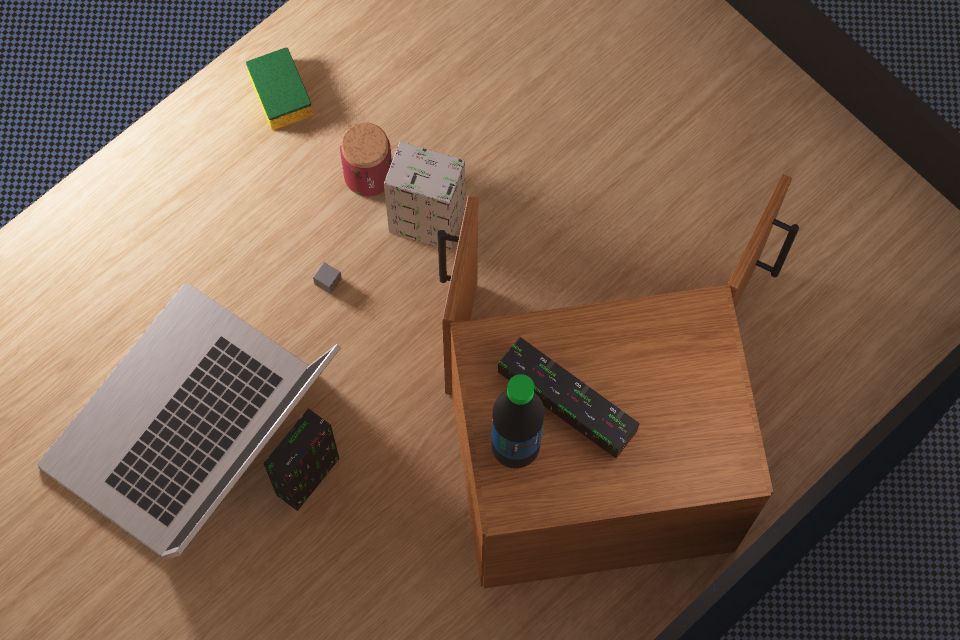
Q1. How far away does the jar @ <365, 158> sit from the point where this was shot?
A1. 254 centimeters

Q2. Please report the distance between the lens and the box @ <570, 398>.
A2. 217 centimeters

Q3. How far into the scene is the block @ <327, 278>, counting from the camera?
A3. 257 centimeters

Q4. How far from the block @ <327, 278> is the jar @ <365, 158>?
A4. 18 centimeters

